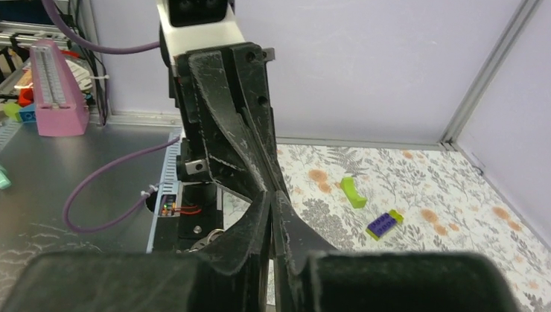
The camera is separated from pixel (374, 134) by 100.7 centimeters.
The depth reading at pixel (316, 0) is 73.3 centimeters.
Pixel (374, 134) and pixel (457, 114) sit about 25.9 centimeters from each other.
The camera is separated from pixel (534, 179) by 77.8 centimeters.
